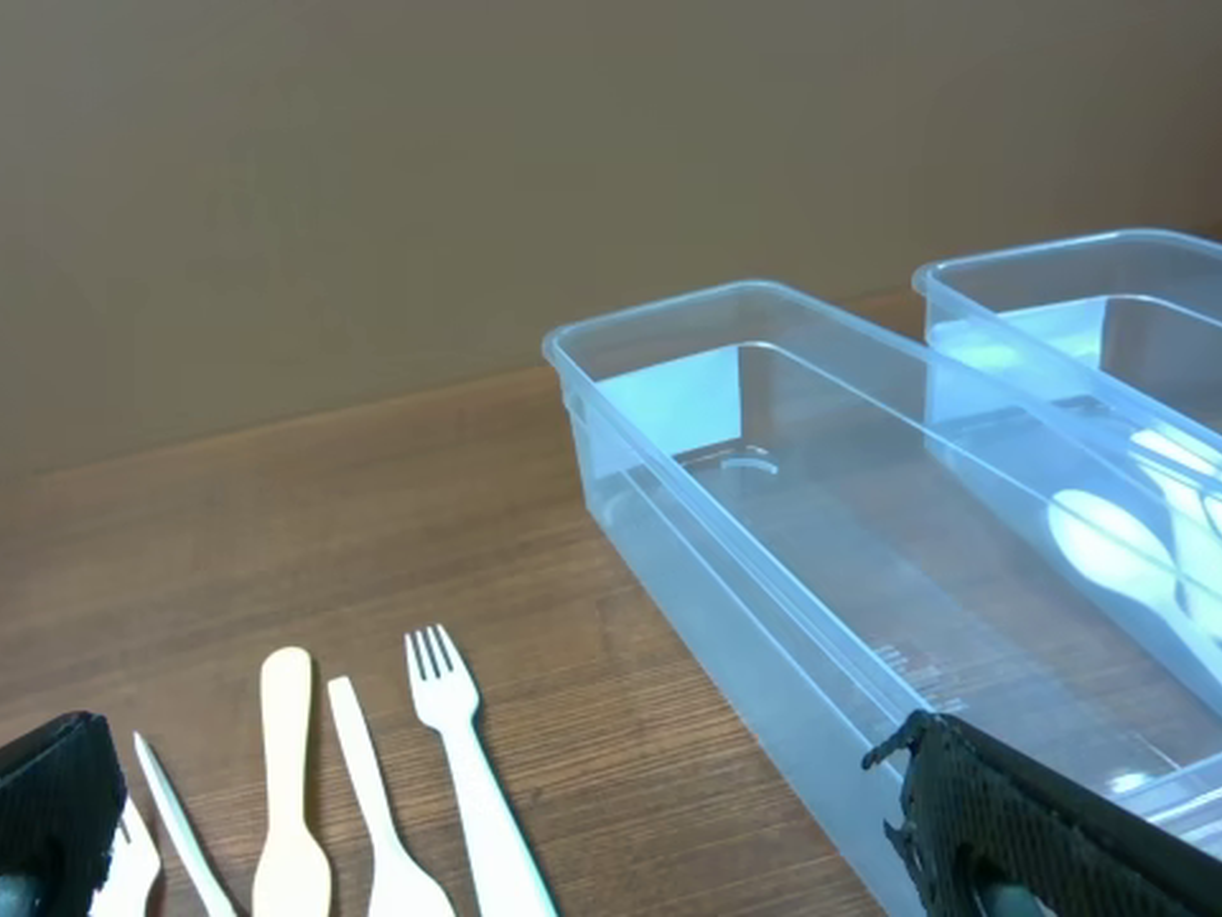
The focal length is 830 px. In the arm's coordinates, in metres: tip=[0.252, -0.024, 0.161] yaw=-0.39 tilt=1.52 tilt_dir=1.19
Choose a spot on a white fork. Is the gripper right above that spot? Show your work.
White fork: at (505, 852)
Spot straight below the gripper: below the picture
Offset right in the picture ≈ -0.029 m
Offset up in the picture ≈ 0.115 m
Picture right, in the arm's axes = (cos(yaw), sin(yaw)) = (cos(-0.39), sin(-0.39)) = (0.925, -0.380)
Picture up, in the arm's axes = (-sin(yaw), cos(yaw)) = (0.380, 0.925)
Move = offset right × picture right + offset up × picture up = -0.029 × (0.925, -0.380) + 0.115 × (0.380, 0.925) = (0.017, 0.117) m
New position = tip + move = (0.252, -0.024) + (0.017, 0.117) = (0.269, 0.093) m
Length of the move = √(0.017² + 0.117²) = 0.118 m
Lined up (within 0.02 m)? 0.118 ≥ 0.02, so no
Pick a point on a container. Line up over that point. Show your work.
Container: at (889, 538)
Spot straight below the gripper: below the picture
Offset right in the picture ≈ 0.154 m
Offset up in the picture ≈ 0.259 m
Picture right, in the arm's axes = (cos(yaw), sin(yaw)) = (cos(-0.39), sin(-0.39)) = (0.925, -0.380)
Picture up, in the arm's axes = (-sin(yaw), cos(yaw)) = (0.380, 0.925)
Move = offset right × picture right + offset up × picture up = 0.154 × (0.925, -0.380) + 0.259 × (0.380, 0.925) = (0.241, 0.181) m
New position = tip + move = (0.252, -0.024) + (0.241, 0.181) = (0.493, 0.157) m
Length of the move = √(0.241² + 0.181²) = 0.301 m
Lined up before the move (within 0.02 m)? 0.301 ≥ 0.02, so no
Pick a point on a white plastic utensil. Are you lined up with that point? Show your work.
White plastic utensil: at (291, 874)
Spot straight below the gripper: below the picture
Offset right in the picture ≈ -0.103 m
Offset up in the picture ≈ 0.112 m
Picture right, in the arm's axes = (cos(yaw), sin(yaw)) = (cos(-0.39), sin(-0.39)) = (0.925, -0.380)
Picture up, in the arm's axes = (-sin(yaw), cos(yaw)) = (0.380, 0.925)
Move = offset right × picture right + offset up × picture up = -0.103 × (0.925, -0.380) + 0.112 × (0.380, 0.925) = (-0.053, 0.143) m
New position = tip + move = (0.252, -0.024) + (-0.053, 0.143) = (0.199, 0.119) m
Length of the move = √((-0.053)² + 0.143²) = 0.153 m
Lined up (within 0.02 m)? 0.153 ≥ 0.02, so no
